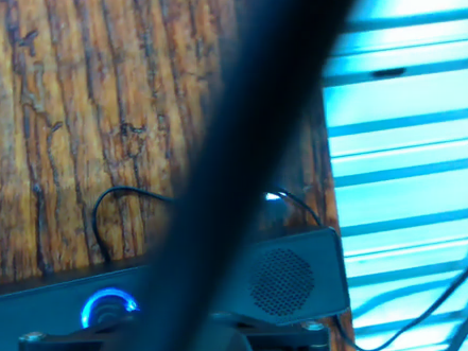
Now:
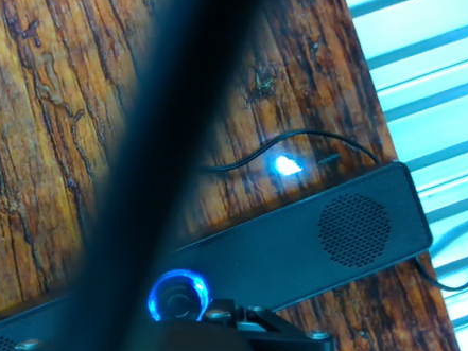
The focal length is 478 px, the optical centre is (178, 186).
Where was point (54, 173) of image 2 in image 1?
[23, 176]
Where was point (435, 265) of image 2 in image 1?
[355, 326]
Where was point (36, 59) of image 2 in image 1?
[27, 67]
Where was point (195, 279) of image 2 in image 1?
[130, 301]
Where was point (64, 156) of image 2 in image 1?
[35, 162]
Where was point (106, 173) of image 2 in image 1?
[71, 185]
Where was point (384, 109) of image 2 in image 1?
[335, 175]
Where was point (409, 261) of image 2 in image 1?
[330, 318]
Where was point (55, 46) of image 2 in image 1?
[48, 58]
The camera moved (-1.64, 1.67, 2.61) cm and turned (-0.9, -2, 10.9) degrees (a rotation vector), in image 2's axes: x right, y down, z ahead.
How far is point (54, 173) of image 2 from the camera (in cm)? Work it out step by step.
In image 1: (23, 176)
Lens distortion: small
Corrected for the turn = (23, 176) rotated by (0.9, 2, -10.9) degrees = (41, 196)
Shift in y = 196 - 173 = 23 px
Pixels from centre = 196 - 186 = 10 px
Depth = (focal length * move down - pixels from centre * move ahead) / shift = (478 * 1.67 - 10 * 2.61) / 23 = (798.26 - 26.1) / 23 = 772.16 / 23 = 33.6 cm
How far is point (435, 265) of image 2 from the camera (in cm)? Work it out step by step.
In image 1: (355, 326)
Lens distortion: small
Corrected for the turn = (355, 326) rotated by (0.9, 2, -10.9) degrees = (396, 282)
Shift in x = 396 - 435 = -39 px
Pixels from centre = 396 - 178 = 218 px
Depth = (focal length * move right - pixels from centre * move ahead) / shift = (478 * (-1.64) - 218 * 2.61) / (-39) = (-783.92 - 568.98) / (-39) = -1352.9 / (-39) = 34.7 cm
